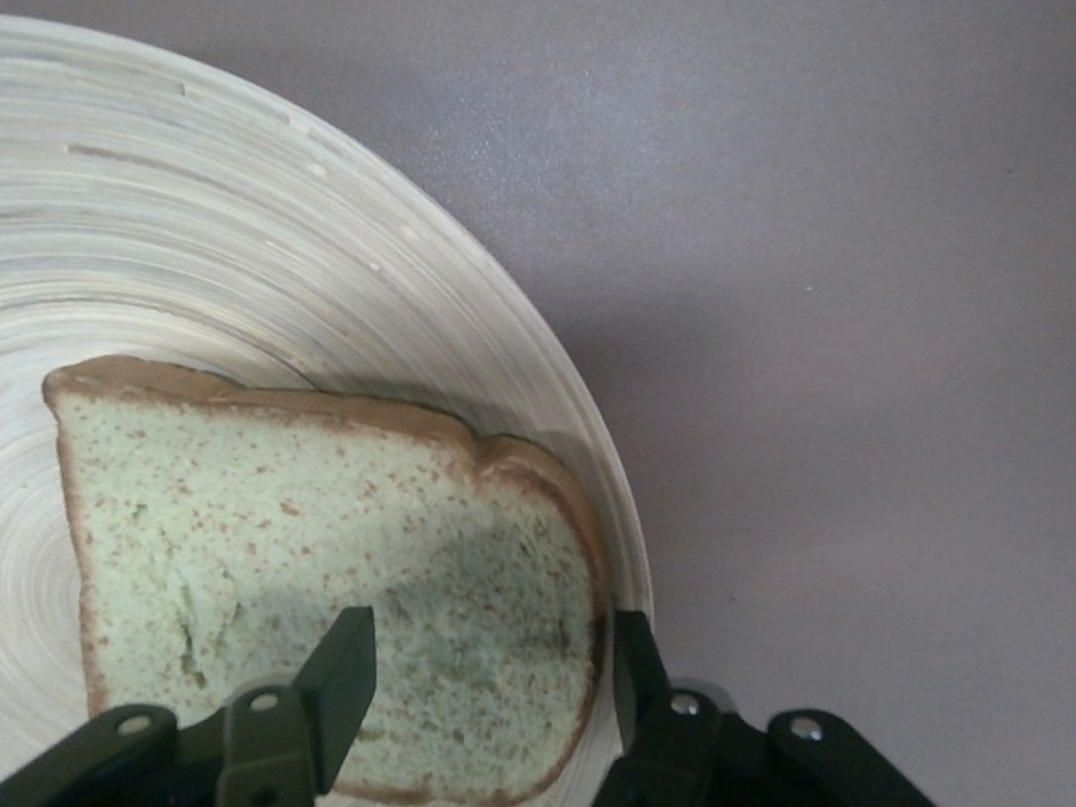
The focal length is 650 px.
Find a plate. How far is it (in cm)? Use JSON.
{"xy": [192, 222], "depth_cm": 15.5}
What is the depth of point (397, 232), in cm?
15.0
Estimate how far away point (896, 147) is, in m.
0.186
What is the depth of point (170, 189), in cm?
15.1
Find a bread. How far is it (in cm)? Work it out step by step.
Position in the image: (237, 513)
Edge pixels: (76, 549), (600, 636)
Span in pixels = √((600 − 76)² + (636 − 549)²) = 531 px
Physical span ≈ 13.6 cm
Distance = focal length × physical span ÷ span in pixels = 650 × 13.6 ÷ 531 = 16.6 cm
